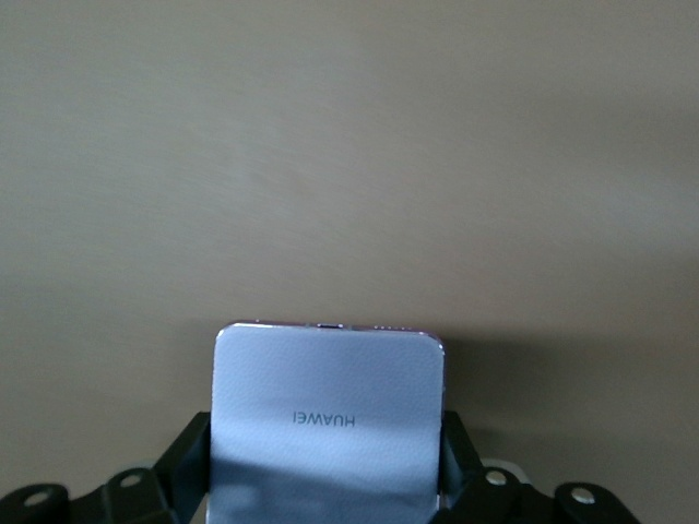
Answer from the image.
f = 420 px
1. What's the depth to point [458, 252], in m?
0.179
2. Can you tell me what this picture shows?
A pale Huawei phone, with its logo upside down, sits between two black gripper fingers in front of a plain greyish-beige surface.
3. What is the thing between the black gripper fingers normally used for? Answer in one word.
Communication
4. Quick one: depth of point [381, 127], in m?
0.178
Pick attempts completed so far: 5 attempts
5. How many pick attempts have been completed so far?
5 attempts
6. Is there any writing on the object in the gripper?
Yes, there is a word printed on it.
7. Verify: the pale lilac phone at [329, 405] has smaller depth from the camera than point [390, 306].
Yes.
